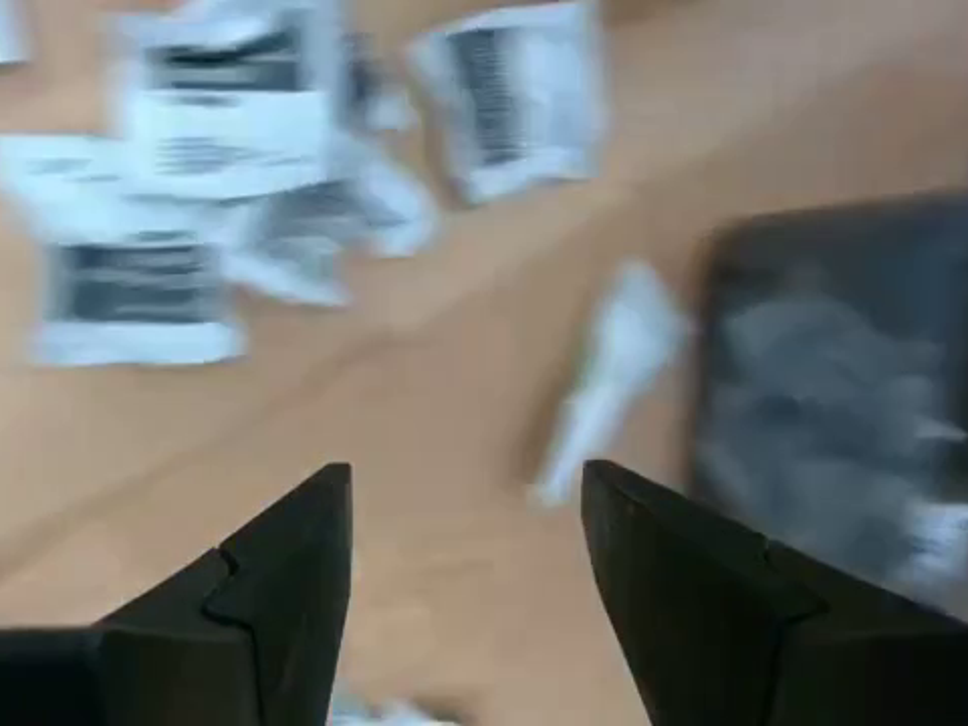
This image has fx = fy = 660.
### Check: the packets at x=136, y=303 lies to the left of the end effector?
Yes

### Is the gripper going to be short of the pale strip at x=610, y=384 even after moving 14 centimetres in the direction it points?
No

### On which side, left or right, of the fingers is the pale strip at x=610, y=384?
Right

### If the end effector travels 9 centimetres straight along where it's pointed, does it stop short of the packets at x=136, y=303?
No

